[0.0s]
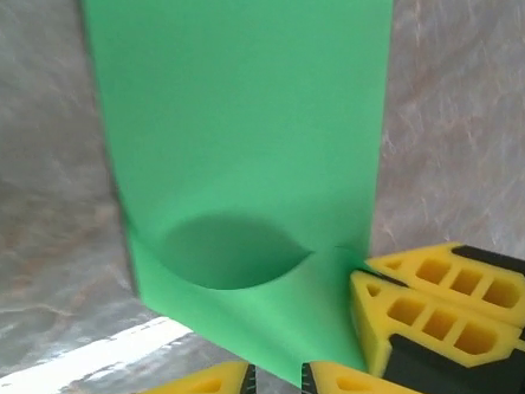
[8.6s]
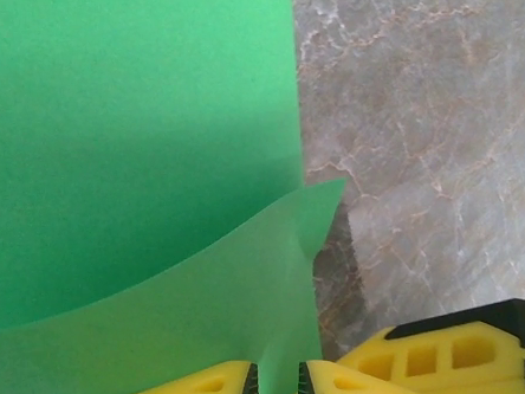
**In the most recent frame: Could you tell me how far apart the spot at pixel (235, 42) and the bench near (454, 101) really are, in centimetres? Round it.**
9

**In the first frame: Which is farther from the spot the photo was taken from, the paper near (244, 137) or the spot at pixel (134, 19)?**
paper near (244, 137)

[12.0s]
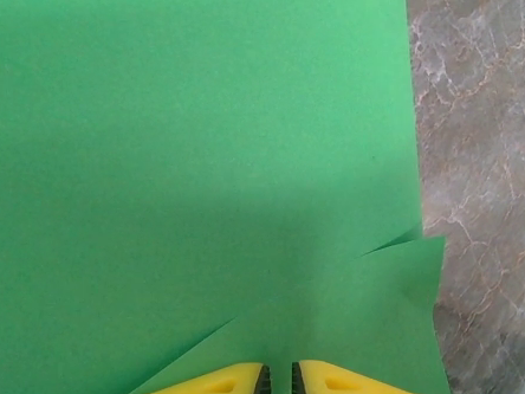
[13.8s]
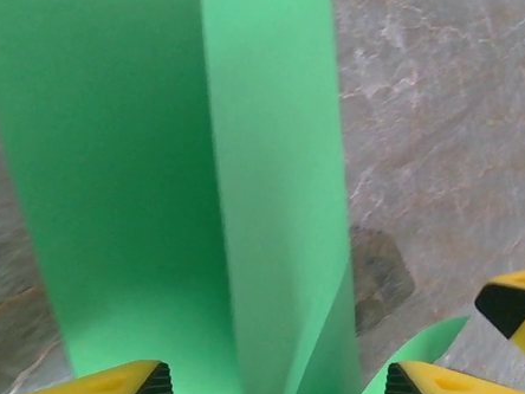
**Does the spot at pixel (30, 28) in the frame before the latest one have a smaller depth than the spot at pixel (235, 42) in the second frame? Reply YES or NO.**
YES

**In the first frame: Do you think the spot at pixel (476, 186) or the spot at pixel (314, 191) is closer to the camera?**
spot at pixel (314, 191)

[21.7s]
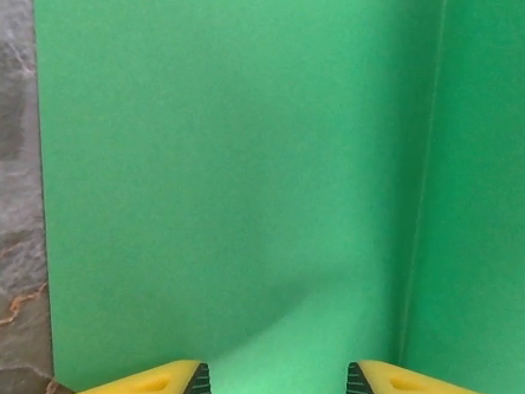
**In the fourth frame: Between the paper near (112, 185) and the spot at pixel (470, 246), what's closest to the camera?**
paper near (112, 185)

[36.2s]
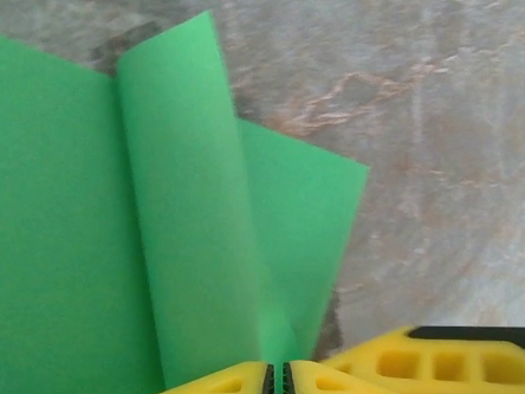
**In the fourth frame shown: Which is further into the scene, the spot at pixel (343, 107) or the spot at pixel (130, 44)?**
spot at pixel (343, 107)

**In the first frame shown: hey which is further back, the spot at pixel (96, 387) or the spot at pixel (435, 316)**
spot at pixel (435, 316)

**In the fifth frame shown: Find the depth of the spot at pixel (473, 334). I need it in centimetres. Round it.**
11

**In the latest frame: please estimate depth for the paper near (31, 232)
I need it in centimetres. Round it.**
7

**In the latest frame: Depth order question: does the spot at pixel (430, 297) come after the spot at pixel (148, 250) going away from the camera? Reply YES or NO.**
YES

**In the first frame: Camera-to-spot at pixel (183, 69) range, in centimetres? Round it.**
13

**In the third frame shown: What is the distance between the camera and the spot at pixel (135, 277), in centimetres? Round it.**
8

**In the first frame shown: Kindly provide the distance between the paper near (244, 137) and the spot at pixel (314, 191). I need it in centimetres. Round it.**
4

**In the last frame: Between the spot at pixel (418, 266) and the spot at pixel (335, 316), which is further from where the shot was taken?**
spot at pixel (418, 266)

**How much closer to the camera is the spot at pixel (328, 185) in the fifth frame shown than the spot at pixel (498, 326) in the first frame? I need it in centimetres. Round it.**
3

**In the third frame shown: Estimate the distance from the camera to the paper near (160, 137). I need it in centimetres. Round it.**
8

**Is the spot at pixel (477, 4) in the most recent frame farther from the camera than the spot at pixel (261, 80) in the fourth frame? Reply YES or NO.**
YES

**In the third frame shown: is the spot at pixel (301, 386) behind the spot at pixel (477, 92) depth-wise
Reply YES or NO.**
NO

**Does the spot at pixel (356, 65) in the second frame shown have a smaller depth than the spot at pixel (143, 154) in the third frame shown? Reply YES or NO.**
NO

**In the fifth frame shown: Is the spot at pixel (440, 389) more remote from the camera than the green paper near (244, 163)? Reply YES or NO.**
NO

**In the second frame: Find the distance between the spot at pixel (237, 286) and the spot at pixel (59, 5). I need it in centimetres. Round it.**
6

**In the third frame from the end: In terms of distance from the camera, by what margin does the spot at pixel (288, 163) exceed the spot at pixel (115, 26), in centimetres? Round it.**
3

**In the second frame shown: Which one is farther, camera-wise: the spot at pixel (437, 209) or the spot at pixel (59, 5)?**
spot at pixel (437, 209)

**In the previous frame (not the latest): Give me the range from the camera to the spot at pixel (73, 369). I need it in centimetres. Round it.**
8

